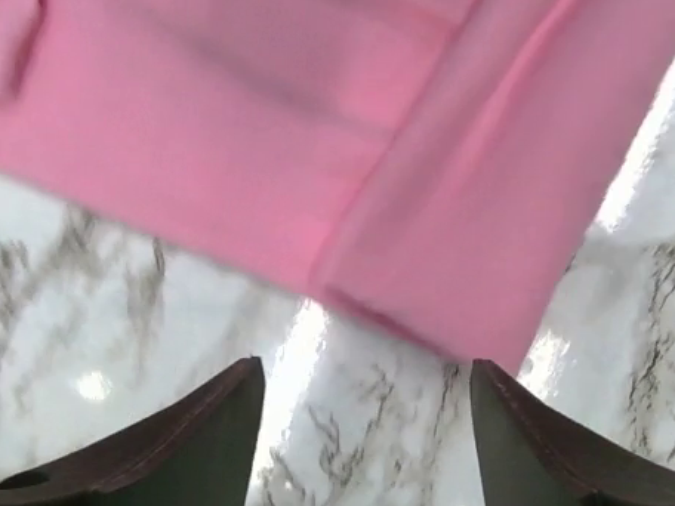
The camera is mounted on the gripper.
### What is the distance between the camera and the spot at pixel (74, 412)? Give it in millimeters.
About 248 mm

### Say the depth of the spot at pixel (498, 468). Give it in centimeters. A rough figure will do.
About 11 cm

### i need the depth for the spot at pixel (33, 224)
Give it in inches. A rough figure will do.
About 10 in

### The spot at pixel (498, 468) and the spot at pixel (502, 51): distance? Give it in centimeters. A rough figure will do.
About 15 cm

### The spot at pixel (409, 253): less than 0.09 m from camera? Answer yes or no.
No

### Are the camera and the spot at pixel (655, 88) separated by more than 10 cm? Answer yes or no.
Yes

